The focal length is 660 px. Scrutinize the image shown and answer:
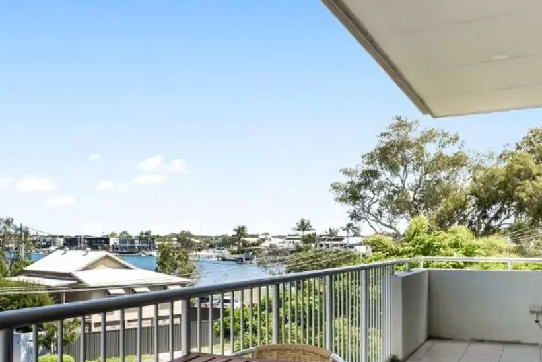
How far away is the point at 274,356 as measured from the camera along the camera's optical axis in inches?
117

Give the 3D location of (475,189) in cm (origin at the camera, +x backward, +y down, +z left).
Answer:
(-2577, 44, -693)

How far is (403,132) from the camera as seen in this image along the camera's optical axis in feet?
89.8

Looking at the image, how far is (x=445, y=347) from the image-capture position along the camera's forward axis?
8019mm

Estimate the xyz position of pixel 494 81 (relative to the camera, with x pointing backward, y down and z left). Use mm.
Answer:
(-7261, -930, -2086)

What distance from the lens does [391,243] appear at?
806 inches

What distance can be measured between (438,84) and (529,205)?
57.4ft

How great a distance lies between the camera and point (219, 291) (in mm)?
3361

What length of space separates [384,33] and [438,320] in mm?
4499

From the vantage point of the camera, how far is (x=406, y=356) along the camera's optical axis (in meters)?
7.16

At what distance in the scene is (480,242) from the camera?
19.8 m

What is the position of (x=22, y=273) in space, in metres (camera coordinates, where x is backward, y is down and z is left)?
(-26.90, 4.02, 10.76)

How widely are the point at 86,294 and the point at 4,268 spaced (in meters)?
10.6

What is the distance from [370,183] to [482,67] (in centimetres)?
2072

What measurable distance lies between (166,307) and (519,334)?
5423mm

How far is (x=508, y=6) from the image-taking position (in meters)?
5.06

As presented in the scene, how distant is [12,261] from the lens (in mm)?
29849
